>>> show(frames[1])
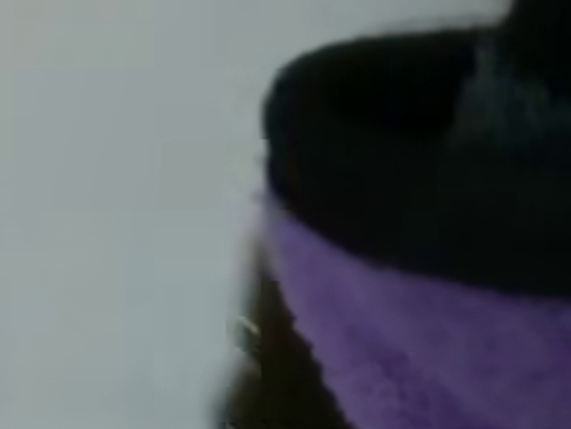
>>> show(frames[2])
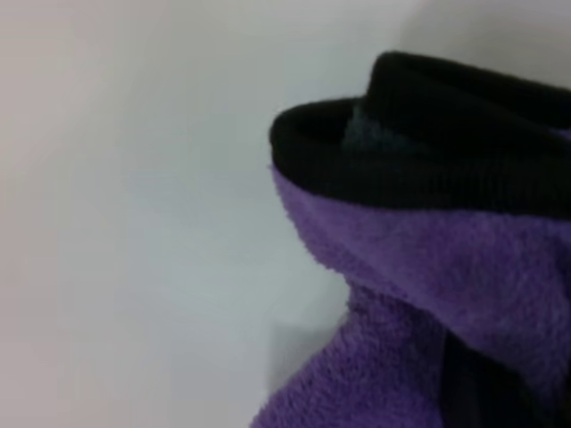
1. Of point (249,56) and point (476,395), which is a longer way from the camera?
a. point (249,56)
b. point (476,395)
a. point (249,56)
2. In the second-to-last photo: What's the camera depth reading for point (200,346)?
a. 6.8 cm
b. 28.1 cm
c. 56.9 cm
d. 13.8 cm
d. 13.8 cm
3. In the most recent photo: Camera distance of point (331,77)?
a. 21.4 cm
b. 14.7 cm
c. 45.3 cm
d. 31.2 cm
b. 14.7 cm
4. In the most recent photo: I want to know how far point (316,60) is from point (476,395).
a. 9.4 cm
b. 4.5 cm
a. 9.4 cm
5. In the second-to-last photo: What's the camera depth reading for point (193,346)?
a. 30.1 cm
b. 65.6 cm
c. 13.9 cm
c. 13.9 cm
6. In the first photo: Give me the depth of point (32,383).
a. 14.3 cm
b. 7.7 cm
a. 14.3 cm
